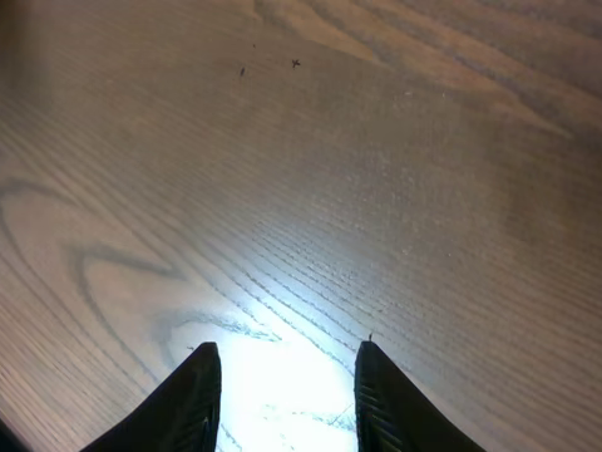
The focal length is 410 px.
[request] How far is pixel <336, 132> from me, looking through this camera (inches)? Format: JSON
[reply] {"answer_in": 9.9}
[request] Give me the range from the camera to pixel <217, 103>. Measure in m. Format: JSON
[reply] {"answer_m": 0.279}
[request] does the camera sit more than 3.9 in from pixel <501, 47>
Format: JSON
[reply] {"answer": true}
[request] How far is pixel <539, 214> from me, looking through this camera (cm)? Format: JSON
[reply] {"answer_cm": 21.6}
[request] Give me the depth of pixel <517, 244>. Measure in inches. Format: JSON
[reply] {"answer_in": 8.6}
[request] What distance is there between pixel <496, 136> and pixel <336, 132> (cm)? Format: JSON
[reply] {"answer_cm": 8.9}
